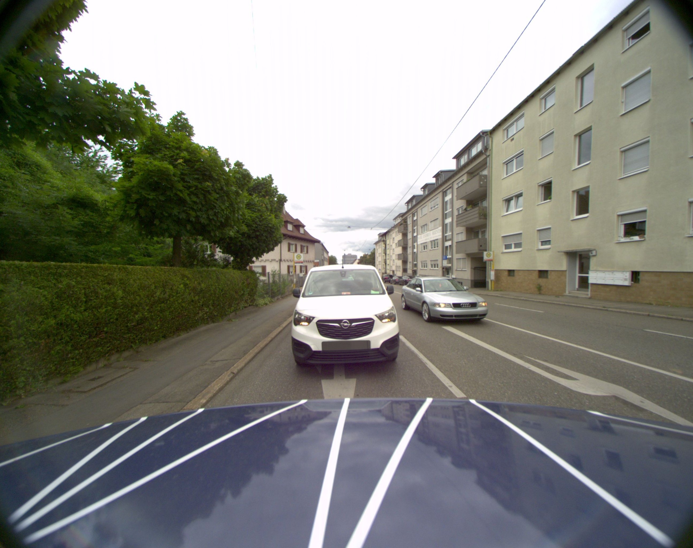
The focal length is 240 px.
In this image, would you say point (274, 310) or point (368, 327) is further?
point (274, 310)

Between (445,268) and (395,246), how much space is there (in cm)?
2649

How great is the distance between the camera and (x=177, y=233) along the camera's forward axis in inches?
217

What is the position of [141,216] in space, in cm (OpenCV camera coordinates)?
(-416, -120, 490)

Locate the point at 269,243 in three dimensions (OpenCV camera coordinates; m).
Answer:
(-3.26, -1.38, 10.17)

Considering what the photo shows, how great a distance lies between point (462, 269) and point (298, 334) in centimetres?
2591

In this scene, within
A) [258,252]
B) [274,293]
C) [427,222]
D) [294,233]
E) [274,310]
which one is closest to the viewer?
[258,252]

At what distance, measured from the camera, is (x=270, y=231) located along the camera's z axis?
9.83 metres

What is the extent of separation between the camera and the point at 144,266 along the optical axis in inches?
354

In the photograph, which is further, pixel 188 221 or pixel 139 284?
pixel 188 221

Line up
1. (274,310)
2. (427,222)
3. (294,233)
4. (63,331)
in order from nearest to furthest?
1. (63,331)
2. (274,310)
3. (294,233)
4. (427,222)

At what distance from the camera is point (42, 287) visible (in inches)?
122

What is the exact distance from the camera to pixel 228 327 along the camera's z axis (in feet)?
24.4

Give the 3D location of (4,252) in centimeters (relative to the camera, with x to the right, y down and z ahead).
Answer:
(-977, -68, 693)

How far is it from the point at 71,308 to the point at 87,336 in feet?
1.61

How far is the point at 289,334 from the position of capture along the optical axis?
12.5 ft

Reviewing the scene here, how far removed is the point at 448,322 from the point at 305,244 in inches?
1146

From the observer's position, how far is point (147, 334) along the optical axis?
15.3ft

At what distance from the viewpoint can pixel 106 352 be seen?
12.8ft

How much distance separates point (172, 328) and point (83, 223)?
232 inches

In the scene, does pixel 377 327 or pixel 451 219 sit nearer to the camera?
pixel 377 327

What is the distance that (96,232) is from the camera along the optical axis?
870 centimetres

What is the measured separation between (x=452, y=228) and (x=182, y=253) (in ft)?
85.6
